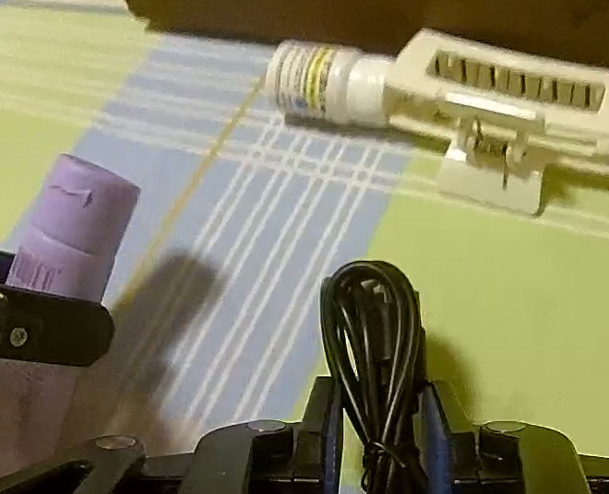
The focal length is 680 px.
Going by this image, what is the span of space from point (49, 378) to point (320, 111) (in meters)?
0.132

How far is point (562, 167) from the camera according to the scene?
0.728 feet

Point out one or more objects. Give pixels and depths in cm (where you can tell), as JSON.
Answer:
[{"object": "tube", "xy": [75, 230], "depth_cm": 18.9}, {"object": "cable", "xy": [384, 359]}, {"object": "small white bottle", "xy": [324, 83], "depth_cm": 24.2}]

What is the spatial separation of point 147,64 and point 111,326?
0.535 feet

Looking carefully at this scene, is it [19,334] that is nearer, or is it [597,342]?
[19,334]

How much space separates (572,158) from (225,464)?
165 mm

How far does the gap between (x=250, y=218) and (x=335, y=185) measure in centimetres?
3.2

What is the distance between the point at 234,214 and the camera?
248mm

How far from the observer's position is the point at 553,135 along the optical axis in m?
0.204

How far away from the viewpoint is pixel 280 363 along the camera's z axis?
21.0 centimetres

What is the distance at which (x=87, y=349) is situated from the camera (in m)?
0.184

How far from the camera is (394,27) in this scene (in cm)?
25.0

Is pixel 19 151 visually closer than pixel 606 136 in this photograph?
No

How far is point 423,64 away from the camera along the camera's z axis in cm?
23.0

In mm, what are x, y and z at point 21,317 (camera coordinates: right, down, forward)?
(-71, 18, 161)

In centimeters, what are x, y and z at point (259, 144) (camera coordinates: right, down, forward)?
(-1.7, -3.9, 26.5)

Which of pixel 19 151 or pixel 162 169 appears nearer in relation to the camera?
pixel 162 169

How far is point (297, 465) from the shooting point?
9.5 cm
